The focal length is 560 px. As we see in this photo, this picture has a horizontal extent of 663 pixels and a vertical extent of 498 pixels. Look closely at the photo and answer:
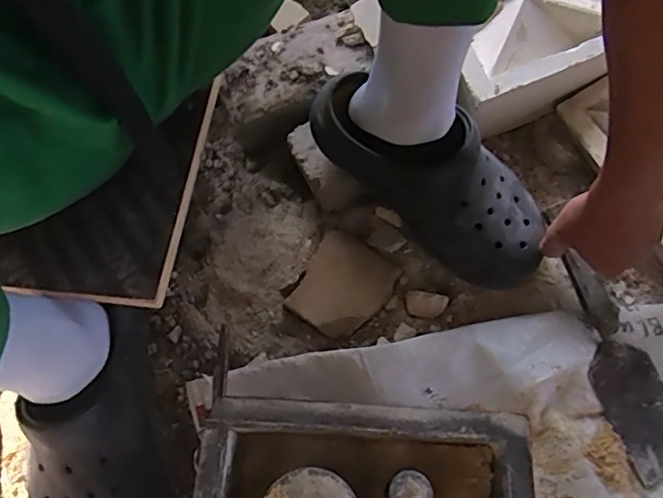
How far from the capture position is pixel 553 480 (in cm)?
50.6

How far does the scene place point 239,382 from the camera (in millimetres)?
527

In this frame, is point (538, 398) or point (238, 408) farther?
point (538, 398)

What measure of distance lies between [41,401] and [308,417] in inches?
8.30

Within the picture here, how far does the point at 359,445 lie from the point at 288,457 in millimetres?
61

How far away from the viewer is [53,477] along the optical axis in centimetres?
45.8

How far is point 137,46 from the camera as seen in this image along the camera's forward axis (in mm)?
383

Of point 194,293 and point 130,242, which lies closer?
point 130,242

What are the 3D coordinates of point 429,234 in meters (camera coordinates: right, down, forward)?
(0.096, -0.014, 0.550)

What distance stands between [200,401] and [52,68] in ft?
1.027

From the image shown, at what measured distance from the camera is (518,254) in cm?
53.1

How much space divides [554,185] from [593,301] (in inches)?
6.66

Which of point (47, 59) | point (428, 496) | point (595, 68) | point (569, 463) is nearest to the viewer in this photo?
point (47, 59)

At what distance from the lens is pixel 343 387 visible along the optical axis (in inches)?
20.57

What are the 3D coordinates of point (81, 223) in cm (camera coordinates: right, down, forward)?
(-21.4, -2.2, 47.8)

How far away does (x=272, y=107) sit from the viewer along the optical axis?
0.615 meters

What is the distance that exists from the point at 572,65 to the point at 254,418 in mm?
460

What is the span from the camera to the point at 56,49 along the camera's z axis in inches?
13.86

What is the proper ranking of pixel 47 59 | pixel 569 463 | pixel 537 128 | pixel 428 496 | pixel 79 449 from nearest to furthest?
pixel 47 59 → pixel 428 496 → pixel 79 449 → pixel 569 463 → pixel 537 128

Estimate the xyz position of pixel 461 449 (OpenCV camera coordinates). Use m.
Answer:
(0.103, 0.160, 0.446)

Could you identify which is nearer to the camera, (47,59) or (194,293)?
(47,59)

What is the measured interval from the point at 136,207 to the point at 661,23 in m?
0.397

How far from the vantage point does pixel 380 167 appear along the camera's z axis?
21.11 inches
